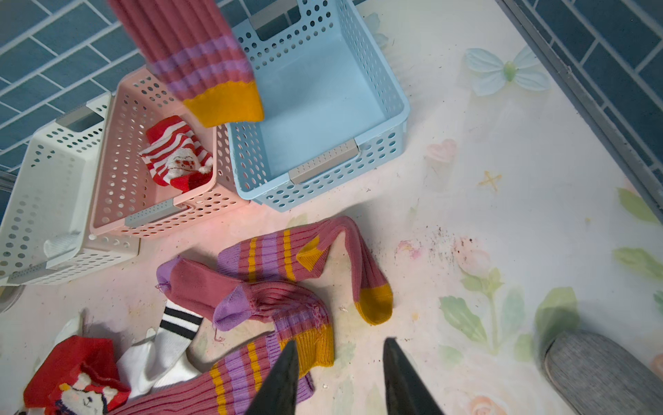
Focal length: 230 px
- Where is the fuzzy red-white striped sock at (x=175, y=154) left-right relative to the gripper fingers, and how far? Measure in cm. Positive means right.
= -24.7
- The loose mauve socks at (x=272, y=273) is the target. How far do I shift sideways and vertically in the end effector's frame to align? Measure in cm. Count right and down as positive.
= [-8.5, 12.1]
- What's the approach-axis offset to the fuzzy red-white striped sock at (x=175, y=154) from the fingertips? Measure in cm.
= 29.5
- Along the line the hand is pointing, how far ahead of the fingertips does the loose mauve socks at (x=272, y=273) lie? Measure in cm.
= 18.8
